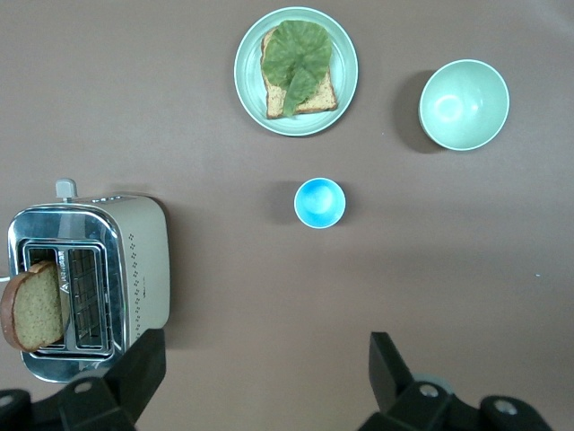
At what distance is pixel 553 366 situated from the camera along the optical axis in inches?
25.16

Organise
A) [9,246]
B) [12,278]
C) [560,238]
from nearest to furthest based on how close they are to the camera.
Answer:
[12,278] < [9,246] < [560,238]

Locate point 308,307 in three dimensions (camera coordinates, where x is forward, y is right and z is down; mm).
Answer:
(636, 33, 161)

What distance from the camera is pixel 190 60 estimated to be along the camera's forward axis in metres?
0.579

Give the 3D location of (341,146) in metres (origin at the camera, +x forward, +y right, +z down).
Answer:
(0.594, 0.088, -0.124)

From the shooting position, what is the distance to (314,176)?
23.71 inches

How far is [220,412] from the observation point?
26.43 inches

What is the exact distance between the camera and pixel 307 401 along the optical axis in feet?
2.173

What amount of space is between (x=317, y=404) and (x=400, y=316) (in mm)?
233

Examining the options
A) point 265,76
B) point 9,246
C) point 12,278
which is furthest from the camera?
point 265,76

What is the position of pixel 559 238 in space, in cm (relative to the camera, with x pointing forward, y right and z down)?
(60.5, 47.3, 3.3)

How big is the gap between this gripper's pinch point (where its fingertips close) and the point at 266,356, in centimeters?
52.7

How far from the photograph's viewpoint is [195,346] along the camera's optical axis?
25.71 inches

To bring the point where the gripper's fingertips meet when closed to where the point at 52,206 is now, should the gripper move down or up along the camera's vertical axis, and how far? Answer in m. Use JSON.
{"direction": "up", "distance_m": 0.079}

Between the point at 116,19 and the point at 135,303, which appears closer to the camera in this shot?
the point at 135,303

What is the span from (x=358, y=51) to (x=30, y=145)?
0.588 m

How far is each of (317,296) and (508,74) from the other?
1.621 ft

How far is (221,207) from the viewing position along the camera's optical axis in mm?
614

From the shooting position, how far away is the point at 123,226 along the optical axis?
465mm

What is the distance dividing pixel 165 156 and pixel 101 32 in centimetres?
22.7

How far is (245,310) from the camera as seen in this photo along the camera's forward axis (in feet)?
2.101

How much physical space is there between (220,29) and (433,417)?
24.48 inches

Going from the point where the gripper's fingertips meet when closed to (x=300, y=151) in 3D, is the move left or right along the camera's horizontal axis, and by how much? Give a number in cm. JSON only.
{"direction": "right", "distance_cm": 2.9}

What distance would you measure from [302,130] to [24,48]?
48.9 centimetres

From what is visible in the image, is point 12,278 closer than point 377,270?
Yes

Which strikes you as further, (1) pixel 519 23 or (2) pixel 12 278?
(1) pixel 519 23

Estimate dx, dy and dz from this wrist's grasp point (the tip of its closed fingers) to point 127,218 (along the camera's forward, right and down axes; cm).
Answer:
(31.9, -21.6, -6.3)
